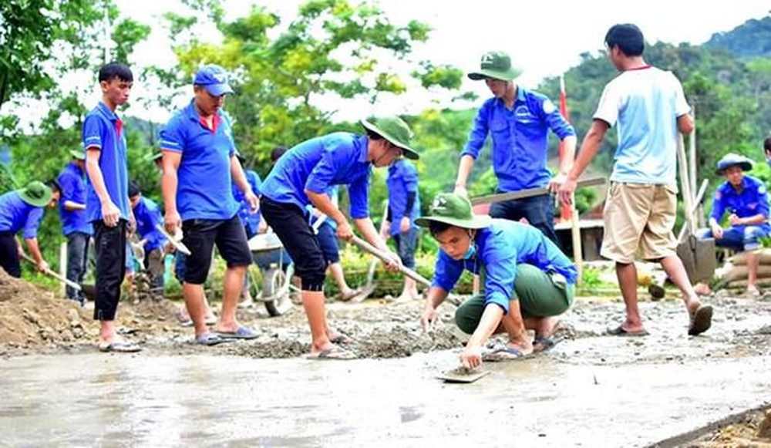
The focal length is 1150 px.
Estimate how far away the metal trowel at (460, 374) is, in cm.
527.7
